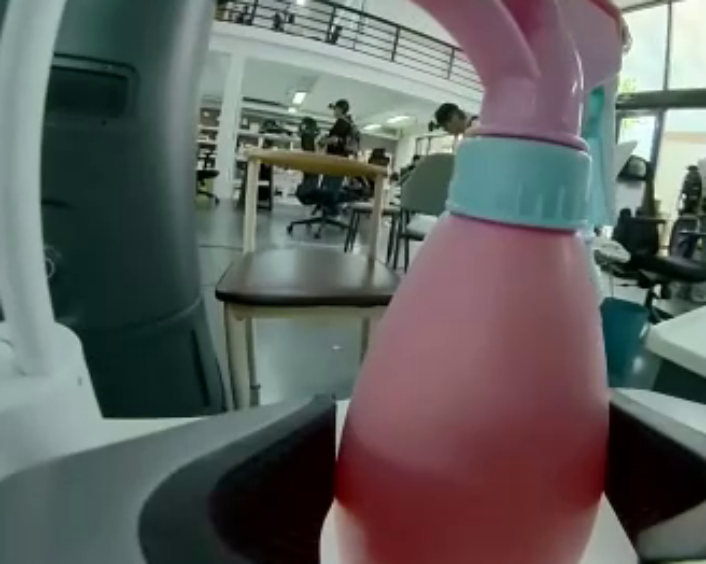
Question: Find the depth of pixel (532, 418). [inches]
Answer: The depth is 2.6 in.

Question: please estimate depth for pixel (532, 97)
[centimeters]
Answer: The camera is 6.5 cm from pixel (532, 97).

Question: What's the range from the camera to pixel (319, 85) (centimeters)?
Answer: It's 545.5 cm away.

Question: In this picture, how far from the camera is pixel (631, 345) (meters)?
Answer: Its depth is about 1.016 m.

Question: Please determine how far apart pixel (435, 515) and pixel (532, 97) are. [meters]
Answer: Looks like 0.113 m.

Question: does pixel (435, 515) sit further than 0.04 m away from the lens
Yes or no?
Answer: yes

